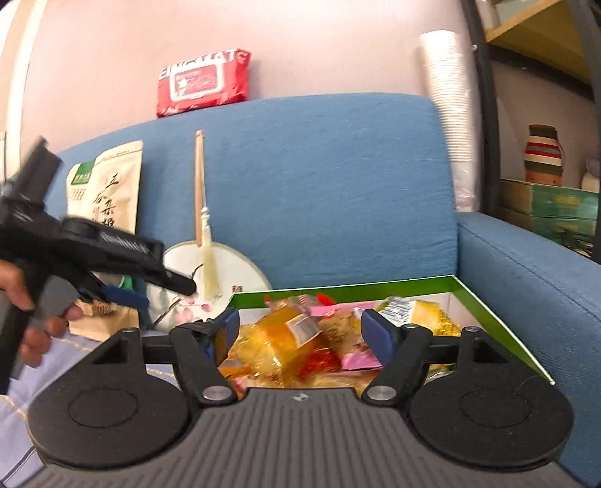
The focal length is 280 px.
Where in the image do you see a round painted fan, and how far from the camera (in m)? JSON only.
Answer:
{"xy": [210, 277], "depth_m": 0.310}

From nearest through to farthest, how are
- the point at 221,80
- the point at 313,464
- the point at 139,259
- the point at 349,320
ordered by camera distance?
the point at 313,464
the point at 139,259
the point at 349,320
the point at 221,80

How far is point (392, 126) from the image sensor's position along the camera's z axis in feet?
1.01

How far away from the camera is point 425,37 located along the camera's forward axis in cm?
29.5

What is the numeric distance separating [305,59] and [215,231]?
304 millimetres

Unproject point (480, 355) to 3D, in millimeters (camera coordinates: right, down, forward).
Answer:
(58, 35, 75)

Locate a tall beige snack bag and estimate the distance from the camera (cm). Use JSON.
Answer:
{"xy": [105, 187], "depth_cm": 30.9}

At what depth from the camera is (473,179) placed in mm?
330

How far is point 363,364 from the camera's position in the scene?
178 mm

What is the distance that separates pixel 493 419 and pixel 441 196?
303 millimetres

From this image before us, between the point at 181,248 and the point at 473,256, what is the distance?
0.33m

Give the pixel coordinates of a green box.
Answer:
[499, 322]

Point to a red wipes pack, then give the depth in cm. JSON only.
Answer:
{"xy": [203, 82], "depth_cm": 36.0}

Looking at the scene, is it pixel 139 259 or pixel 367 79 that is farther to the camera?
pixel 367 79

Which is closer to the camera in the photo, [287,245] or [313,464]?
[313,464]

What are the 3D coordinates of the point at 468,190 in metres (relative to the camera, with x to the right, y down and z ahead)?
(0.225, -0.083, 0.332)

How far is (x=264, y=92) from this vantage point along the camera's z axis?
391 mm

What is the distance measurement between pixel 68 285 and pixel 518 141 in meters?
0.60

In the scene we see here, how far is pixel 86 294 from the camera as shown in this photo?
16.5 cm

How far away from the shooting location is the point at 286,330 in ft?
0.69

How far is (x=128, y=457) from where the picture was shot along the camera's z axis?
32 millimetres
